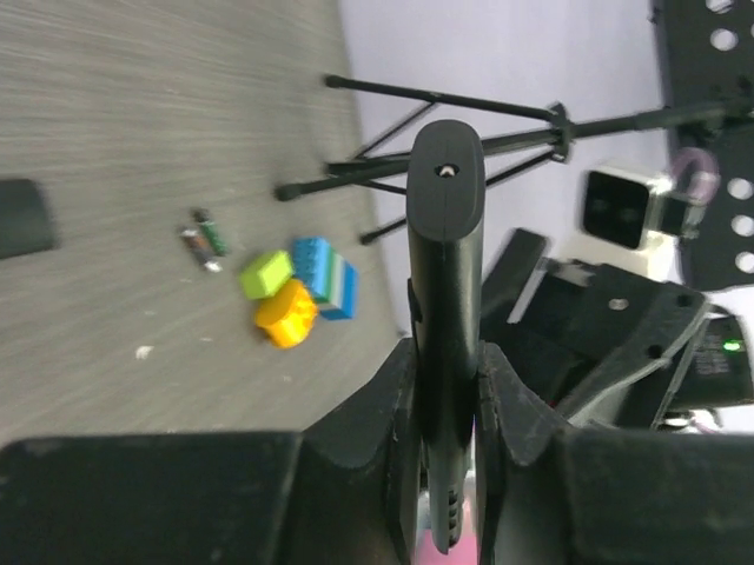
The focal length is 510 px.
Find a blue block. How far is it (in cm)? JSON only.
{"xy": [348, 312], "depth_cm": 60.5}
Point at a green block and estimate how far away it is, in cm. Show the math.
Location: (268, 273)
Endpoints: (246, 295), (287, 254)
Size in the image = √((287 − 246)² + (295 − 254)²) = 58 px
Physical size ≈ 5.4 cm
Depth = focal length × physical size ÷ size in the image = 510 × 5.4 ÷ 58 = 47.5 cm
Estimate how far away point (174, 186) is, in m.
0.392
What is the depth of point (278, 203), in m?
0.537
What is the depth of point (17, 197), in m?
0.267
